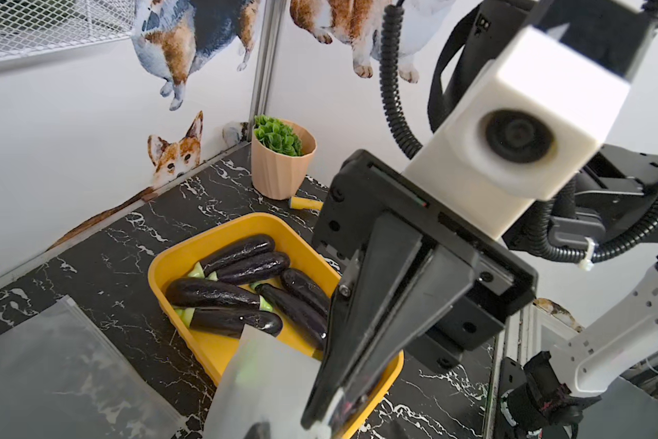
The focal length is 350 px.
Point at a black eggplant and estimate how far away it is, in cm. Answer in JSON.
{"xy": [262, 266], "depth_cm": 58.0}
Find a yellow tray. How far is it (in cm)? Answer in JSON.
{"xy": [180, 260], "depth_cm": 52.7}
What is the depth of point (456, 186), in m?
0.147
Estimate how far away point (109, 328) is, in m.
0.481
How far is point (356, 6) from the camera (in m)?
0.663
